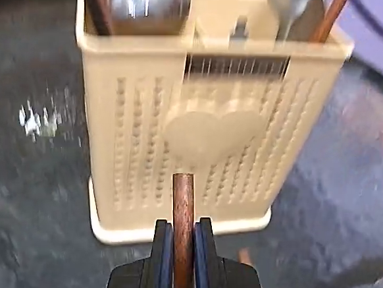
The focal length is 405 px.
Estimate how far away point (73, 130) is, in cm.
35.6
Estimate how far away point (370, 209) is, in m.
0.328
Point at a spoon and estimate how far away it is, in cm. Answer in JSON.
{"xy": [294, 3], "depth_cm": 22.2}
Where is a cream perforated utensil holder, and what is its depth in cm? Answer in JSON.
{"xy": [208, 117], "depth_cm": 21.0}
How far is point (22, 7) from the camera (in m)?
0.539
